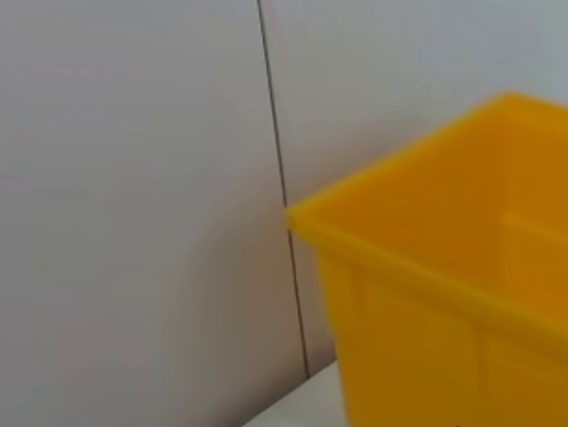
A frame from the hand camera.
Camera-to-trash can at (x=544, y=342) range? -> Maybe 372 mm.
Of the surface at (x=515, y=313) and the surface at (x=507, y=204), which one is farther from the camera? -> Probably the surface at (x=507, y=204).
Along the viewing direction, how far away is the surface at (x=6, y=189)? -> Depth: 411 mm.
